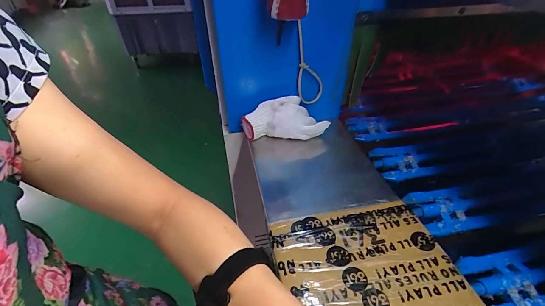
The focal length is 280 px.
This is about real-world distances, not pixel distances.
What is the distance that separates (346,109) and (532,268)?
1.675 ft

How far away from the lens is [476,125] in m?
0.716

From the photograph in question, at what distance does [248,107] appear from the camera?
82.7 centimetres

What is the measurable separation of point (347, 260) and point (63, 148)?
366 mm

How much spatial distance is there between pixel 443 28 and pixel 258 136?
0.532 metres

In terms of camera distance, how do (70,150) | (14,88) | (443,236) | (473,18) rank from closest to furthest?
1. (14,88)
2. (70,150)
3. (443,236)
4. (473,18)

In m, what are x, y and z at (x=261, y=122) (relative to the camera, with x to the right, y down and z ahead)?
(-0.023, -0.066, 0.601)

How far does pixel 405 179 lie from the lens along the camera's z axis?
1.929 ft

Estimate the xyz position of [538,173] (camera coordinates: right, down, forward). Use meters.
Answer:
(0.576, 0.044, 0.598)

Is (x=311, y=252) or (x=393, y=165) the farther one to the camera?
(x=393, y=165)

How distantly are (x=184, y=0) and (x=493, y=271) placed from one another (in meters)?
2.677

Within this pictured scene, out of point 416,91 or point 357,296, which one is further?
point 416,91

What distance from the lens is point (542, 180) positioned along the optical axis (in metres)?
0.582

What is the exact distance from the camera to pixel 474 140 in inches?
26.21

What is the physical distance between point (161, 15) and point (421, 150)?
102.35 inches

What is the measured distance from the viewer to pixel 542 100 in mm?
835

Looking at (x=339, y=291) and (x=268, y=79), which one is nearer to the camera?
(x=339, y=291)

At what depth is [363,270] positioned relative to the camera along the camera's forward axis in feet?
1.280

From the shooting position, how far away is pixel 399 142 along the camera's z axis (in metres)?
0.680

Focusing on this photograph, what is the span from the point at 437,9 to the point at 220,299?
74.3 cm

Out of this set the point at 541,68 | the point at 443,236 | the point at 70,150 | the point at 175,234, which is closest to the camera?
the point at 70,150

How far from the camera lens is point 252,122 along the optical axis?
1.936 ft

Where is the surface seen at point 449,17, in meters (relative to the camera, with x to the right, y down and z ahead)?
(0.419, -0.322, 0.657)
